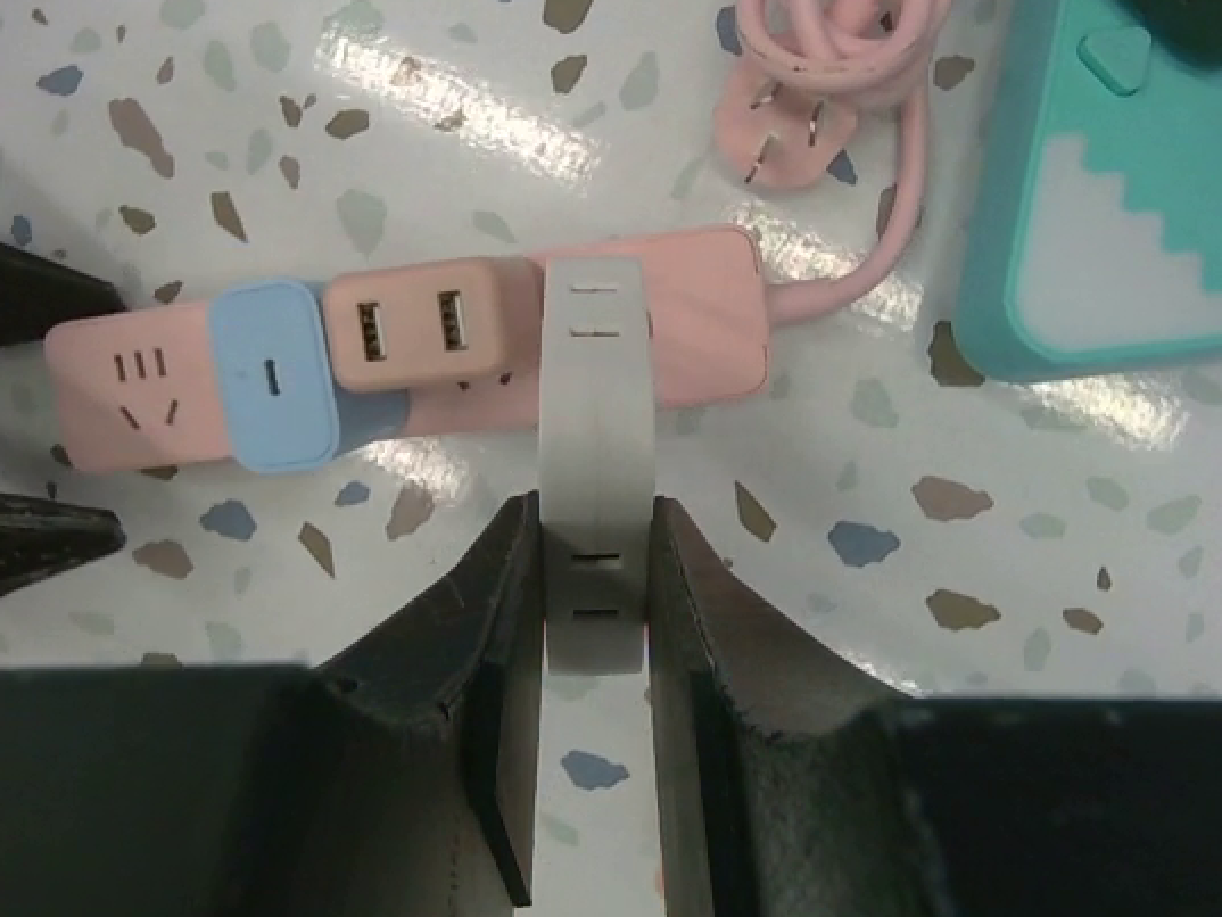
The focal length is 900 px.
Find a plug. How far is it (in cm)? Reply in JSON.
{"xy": [433, 324], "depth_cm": 18.9}
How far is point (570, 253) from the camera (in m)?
0.247
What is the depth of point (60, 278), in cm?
25.9
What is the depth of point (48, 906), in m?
0.030
